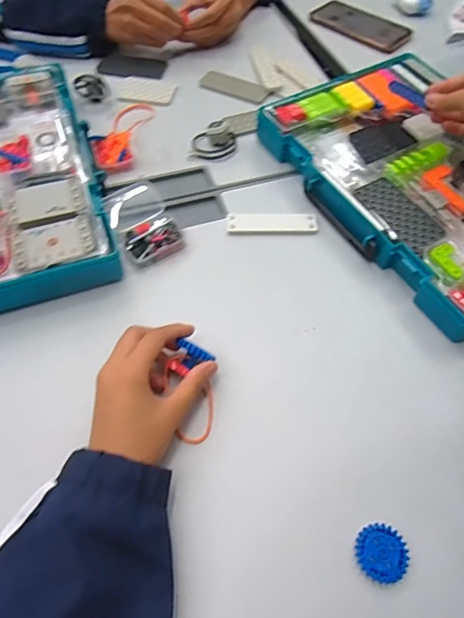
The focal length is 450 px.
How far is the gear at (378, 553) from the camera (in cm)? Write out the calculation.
Opposite edges: (381, 523), (381, 584)
Actual span ≈ 4.6 cm
Span in pixels = 584 - 523 = 61 px
Depth = focal length · actual span / span in pixels = 450 · 4.6 / 61 = 33.9 cm
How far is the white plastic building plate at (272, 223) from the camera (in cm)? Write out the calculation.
Opposite edges: (226, 224), (317, 224)
Actual span ≈ 10.2 cm
Span in pixels = 317 - 226 = 91 px
Depth = focal length · actual span / span in pixels = 450 · 10.2 / 91 = 50.4 cm
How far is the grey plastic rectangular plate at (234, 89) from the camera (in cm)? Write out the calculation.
Opposite edges: (201, 78), (267, 97)
Actual span ≈ 9.9 cm
Span in pixels = √((267 - 201)² + (97 - 78)²) = 69 px
Depth = focal length · actual span / span in pixels = 450 · 9.9 / 69 = 64.6 cm
